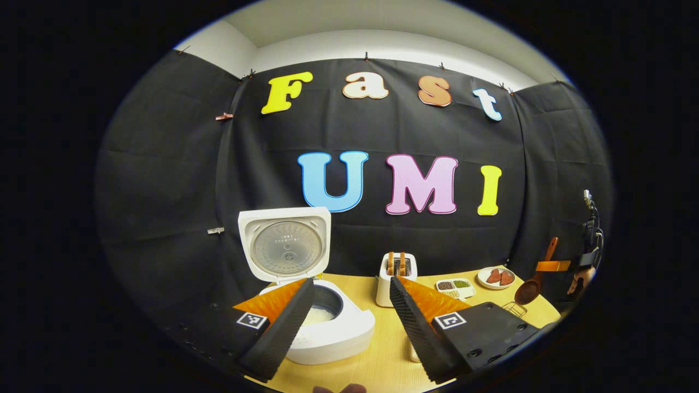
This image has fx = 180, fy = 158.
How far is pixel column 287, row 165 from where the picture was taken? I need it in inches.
31.4
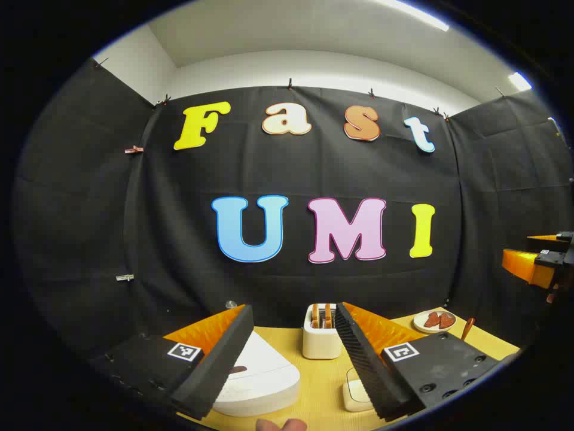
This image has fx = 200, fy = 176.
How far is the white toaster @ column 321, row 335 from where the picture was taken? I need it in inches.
17.3
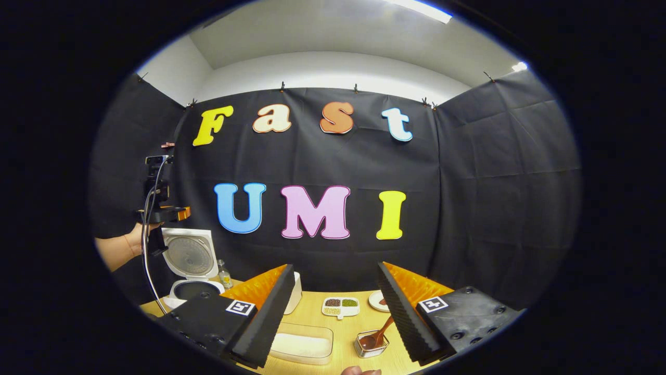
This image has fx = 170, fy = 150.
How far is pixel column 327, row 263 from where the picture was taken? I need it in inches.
32.7
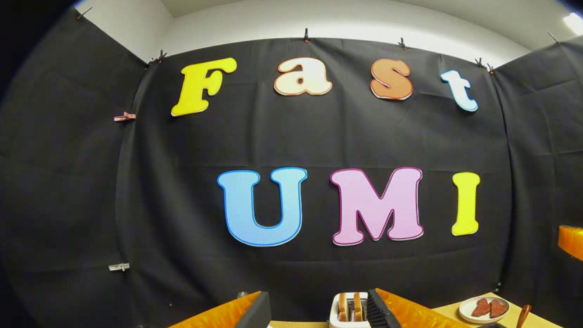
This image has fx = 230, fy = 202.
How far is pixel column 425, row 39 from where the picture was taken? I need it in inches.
35.5
